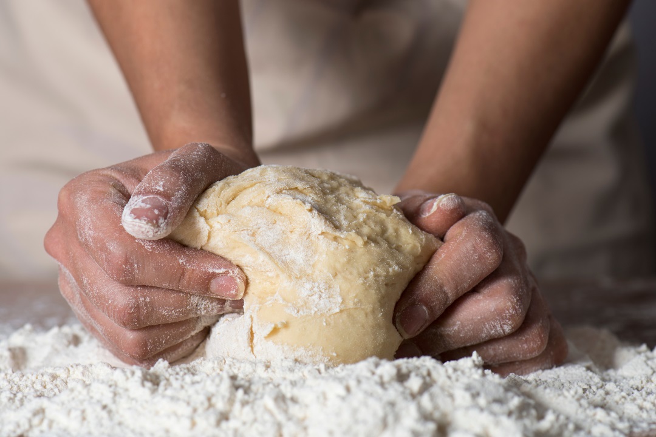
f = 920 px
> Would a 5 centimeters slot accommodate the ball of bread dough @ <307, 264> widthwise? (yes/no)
No
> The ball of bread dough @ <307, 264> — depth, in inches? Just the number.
16.7
